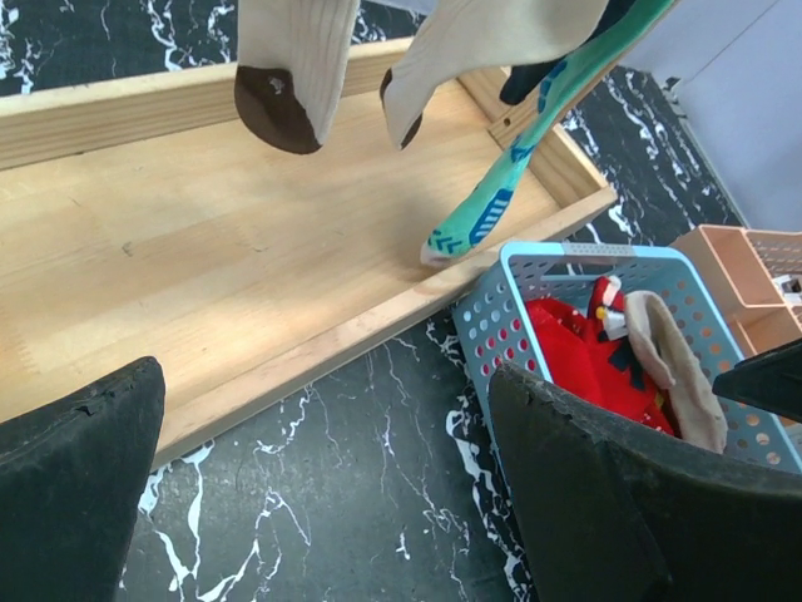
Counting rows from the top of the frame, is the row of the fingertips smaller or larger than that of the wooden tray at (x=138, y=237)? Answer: Larger.
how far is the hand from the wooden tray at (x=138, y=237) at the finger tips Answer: Roughly 26.2 centimeters.
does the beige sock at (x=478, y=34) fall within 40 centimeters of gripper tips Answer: Yes.
